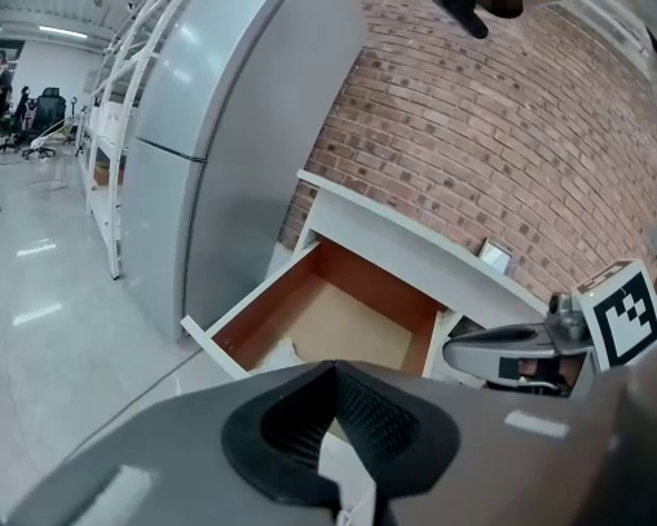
Where in the image do you see the tall grey fridge, and how far from the camera (in meters)?
=> (x=237, y=109), 0.40 meters
Give a pixel on the drawer, and its distance along the optical axis in meters.
=> (x=264, y=310), 0.34 meters
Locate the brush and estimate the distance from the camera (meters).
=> Not visible
Range to point (x=340, y=120)? Answer in meters. Round it.
=> 0.80 meters
